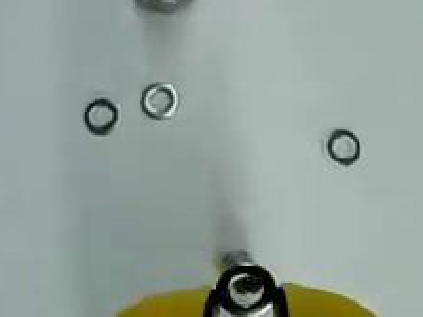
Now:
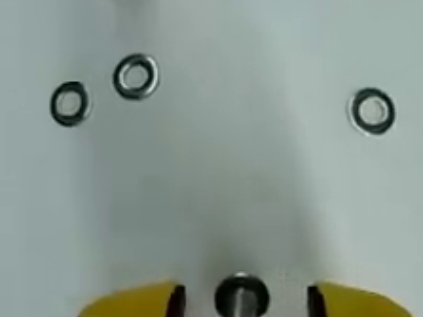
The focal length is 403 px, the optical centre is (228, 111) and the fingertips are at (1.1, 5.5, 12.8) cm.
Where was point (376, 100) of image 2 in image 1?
[347, 139]
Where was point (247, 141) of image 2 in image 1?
[244, 163]
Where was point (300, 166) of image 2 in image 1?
[283, 186]
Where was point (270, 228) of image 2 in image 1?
[261, 239]
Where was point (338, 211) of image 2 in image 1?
[310, 226]
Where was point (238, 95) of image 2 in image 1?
[240, 126]
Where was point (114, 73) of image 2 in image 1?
[141, 96]
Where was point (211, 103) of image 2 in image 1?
[219, 130]
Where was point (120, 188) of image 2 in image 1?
[139, 193]
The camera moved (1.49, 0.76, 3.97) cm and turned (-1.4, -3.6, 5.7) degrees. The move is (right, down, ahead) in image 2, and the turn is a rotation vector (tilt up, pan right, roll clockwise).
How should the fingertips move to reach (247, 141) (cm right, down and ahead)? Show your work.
Match in image 1: (244, 163)
Lens distortion: small
With the camera's turn undone = (244, 163) rotated by (1.4, 3.6, -5.7) degrees = (274, 150)
Shift in x = 274 − 247 = 27 px
Pixels from centre = 274 − 228 = 46 px
Depth = (focal length × move right − pixels from centre × move ahead) ÷ shift = (403 × 1.49 − 46 × 3.97) ÷ 27 = (600.47 − 182.62) ÷ 27 = 417.85 ÷ 27 = 15.5 cm
Right of the camera = (x − centre x) × depth ÷ focal length = (247 − 228) × 15.5 ÷ 403 = 0.7 cm
Down from the camera = (y − centre y) × depth ÷ focal length = (141 − 111) × 15.5 ÷ 403 = 1.2 cm
From the fingertips = (right, down, depth) − fingertips = (0.7, 1.2, 15.5) − (1.1, 5.5, 12.8) = (-0.4, -4.3, 2.7) cm
If I closed now, would that point be between the fingertips? no
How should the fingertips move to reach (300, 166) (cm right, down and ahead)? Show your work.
Match in image 1: (283, 186)
Lens distortion: small
With the camera's turn undone = (283, 186) rotated by (1.4, 3.6, -5.7) degrees = (316, 170)
Shift in x = 316 − 300 = 16 px
Pixels from centre = 316 − 228 = 88 px
Depth = (focal length × move right − pixels from centre × move ahead) ÷ shift = (403 × 1.49 − 88 × 3.97) ÷ 16 = (600.47 − 349.36) ÷ 16 = 251.11 ÷ 16 = 15.7 cm
Right of the camera = (x − centre x) × depth ÷ focal length = (300 − 228) × 15.7 ÷ 403 = 2.8 cm
Down from the camera = (y − centre y) × depth ÷ focal length = (166 − 111) × 15.7 ÷ 403 = 2.1 cm
From the fingertips = (right, down, depth) − fingertips = (2.8, 2.1, 15.7) − (1.1, 5.5, 12.8) = (1.7, -3.4, 2.9) cm
If I closed now, would that point be between the fingertips? no
